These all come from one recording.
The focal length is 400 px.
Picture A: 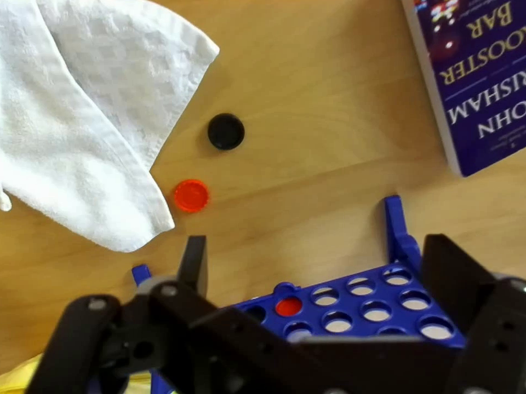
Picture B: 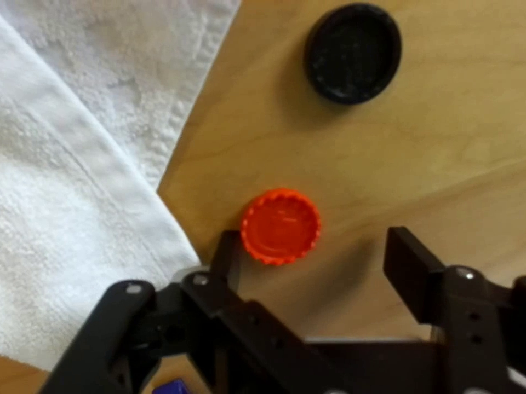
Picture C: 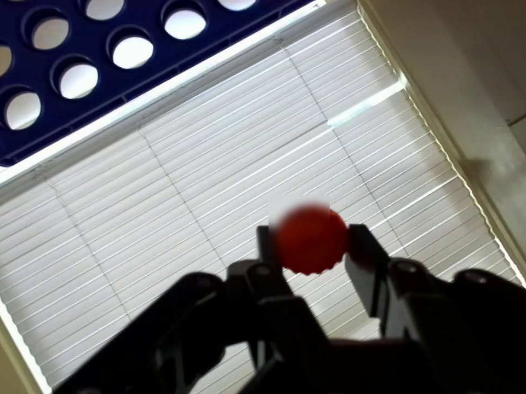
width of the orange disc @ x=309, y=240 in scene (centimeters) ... 2.8
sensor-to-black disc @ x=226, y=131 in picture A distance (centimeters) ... 34.2
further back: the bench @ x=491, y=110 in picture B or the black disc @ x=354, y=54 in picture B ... bench
